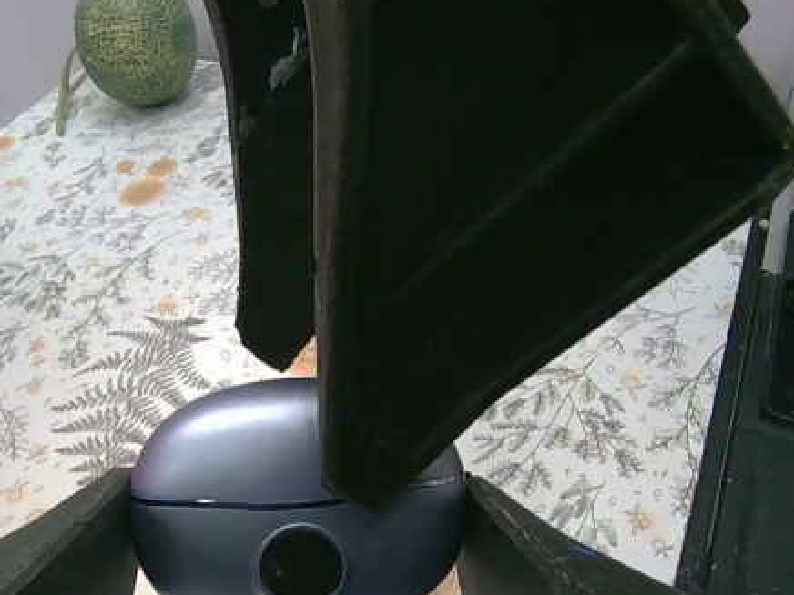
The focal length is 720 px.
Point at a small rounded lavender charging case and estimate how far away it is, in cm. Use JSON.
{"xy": [250, 546], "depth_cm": 12.4}
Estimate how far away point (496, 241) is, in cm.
10.1
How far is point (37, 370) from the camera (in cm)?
49.3
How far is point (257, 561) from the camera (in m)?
0.125
